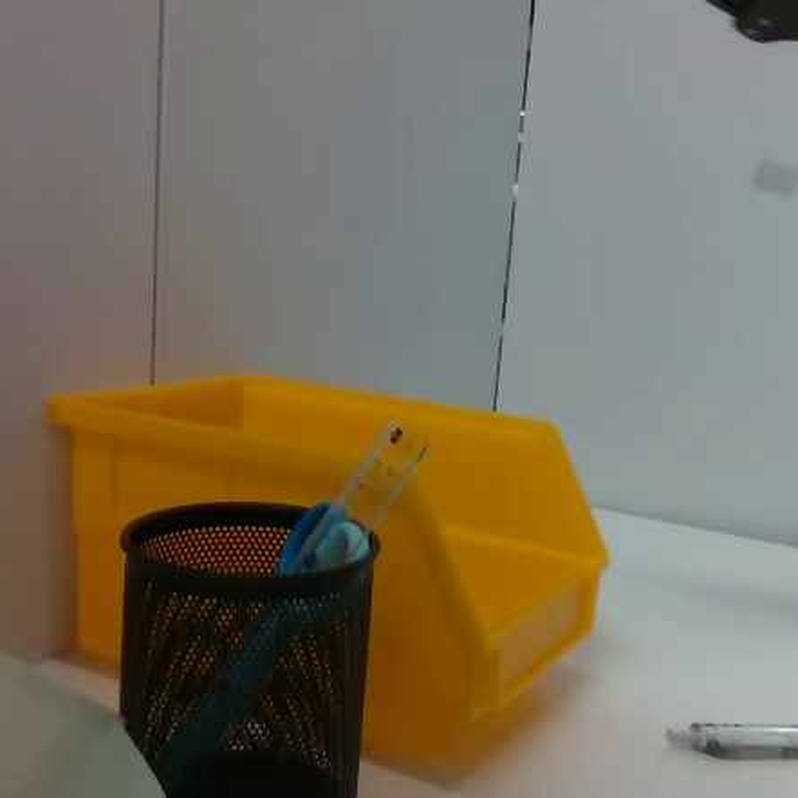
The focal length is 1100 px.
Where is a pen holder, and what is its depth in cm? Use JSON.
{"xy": [250, 677], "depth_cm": 32.8}
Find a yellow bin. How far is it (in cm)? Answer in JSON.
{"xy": [475, 542], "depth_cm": 53.5}
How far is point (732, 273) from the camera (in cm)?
80.4
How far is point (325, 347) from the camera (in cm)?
66.6
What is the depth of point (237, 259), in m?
0.578
